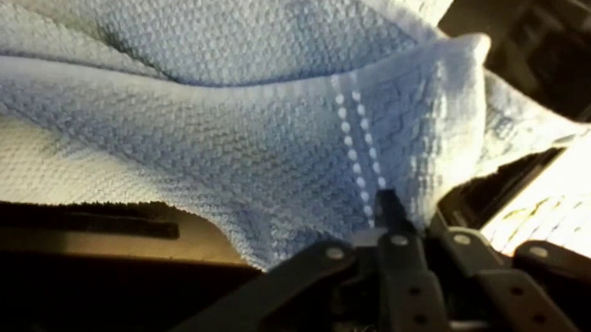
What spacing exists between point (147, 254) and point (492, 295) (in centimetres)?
54.3

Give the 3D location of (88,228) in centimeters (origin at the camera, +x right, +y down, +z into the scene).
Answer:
(-24.6, 7.6, 57.1)

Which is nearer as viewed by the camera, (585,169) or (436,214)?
(436,214)

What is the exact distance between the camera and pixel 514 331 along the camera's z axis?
0.271ft

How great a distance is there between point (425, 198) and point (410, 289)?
1.91 inches

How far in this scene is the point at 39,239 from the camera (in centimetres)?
55.0

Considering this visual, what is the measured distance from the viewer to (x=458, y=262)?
11.7 centimetres

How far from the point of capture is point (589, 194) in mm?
554

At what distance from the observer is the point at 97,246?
1.863ft

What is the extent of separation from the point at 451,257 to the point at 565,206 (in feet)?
1.739

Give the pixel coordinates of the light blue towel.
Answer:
[231,136]

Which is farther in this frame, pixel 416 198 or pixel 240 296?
pixel 416 198

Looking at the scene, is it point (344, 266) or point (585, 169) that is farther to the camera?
point (585, 169)

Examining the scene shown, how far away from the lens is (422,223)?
143 millimetres

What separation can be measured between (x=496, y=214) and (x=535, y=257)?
48.4 centimetres

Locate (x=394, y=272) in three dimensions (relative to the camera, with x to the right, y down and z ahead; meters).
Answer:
(0.023, 0.025, 0.106)

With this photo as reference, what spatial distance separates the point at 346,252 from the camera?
0.404 feet

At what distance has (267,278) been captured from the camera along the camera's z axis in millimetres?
112
